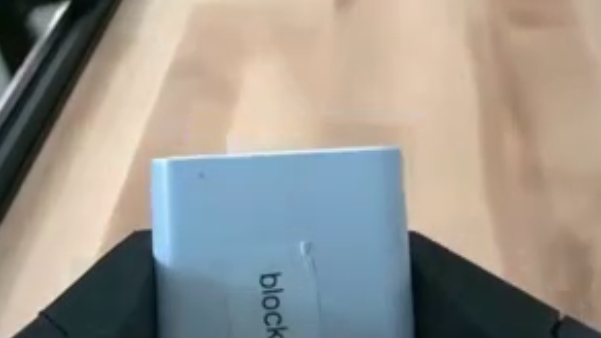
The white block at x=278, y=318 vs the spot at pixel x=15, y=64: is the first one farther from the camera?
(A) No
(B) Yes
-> A
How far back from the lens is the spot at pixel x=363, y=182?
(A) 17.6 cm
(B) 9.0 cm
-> B
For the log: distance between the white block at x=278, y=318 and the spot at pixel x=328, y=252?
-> 1.1 cm
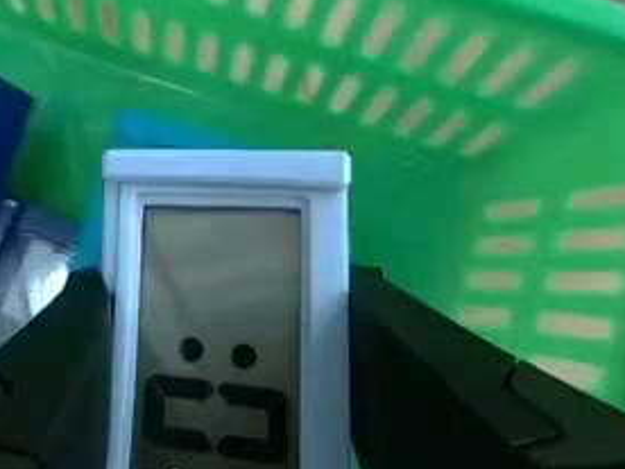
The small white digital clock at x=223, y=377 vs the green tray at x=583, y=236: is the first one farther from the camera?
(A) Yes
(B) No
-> B
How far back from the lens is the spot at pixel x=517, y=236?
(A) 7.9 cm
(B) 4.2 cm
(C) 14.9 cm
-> C
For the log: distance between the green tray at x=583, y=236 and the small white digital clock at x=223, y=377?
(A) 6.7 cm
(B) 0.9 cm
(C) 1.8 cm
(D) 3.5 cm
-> A
